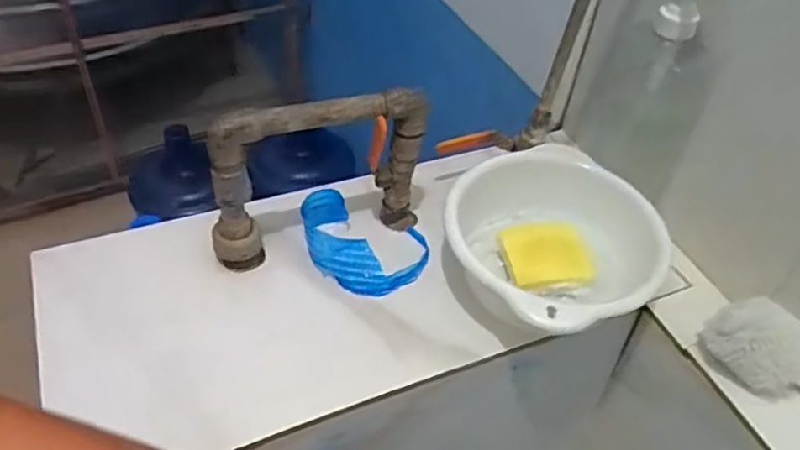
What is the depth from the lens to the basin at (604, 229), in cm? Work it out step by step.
Opposite edges: (446, 239), (670, 239)
True size parallel to the image plane ≈ 20.8 cm
Size in pixels = 670 − 446 = 224 px
Focal length ≈ 650 px
Distance from the camera = focal length × true size ÷ size in pixels = 650 × 20.8 ÷ 224 = 60.4 cm
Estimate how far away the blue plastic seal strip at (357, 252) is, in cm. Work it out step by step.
Opposite edges: (300, 206), (424, 268)
True size parallel to the image plane ≈ 13.7 cm
Size in pixels = √((424 − 300)² + (268 − 206)²) = 139 px
Distance from the camera = focal length × true size ÷ size in pixels = 650 × 13.7 ÷ 139 = 64.1 cm
